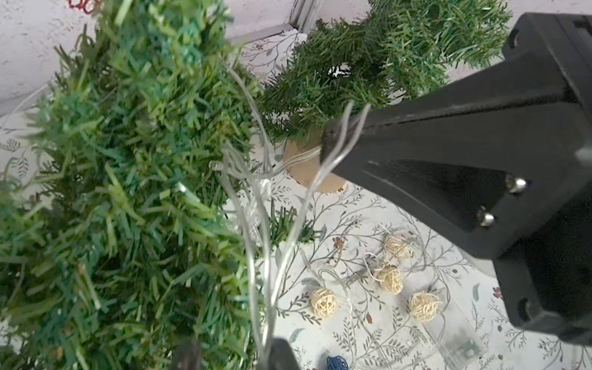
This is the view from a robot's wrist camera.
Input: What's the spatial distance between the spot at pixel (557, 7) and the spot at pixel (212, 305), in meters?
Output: The distance is about 0.664 m.
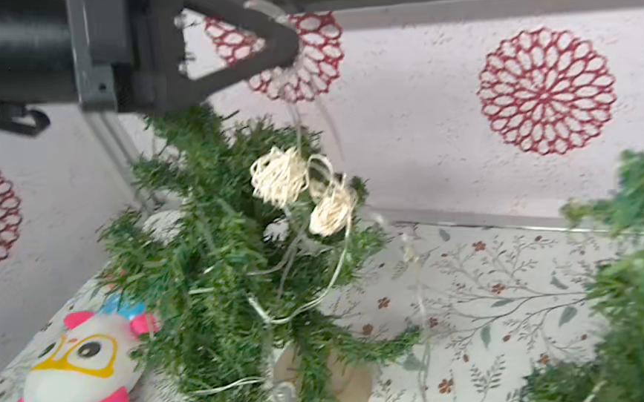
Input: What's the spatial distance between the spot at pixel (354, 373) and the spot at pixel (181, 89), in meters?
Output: The distance is about 0.363 m.
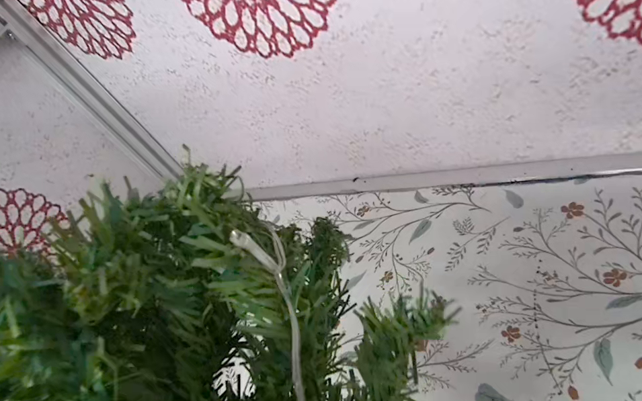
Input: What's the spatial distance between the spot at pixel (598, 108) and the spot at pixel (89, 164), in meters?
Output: The distance is about 0.713 m.
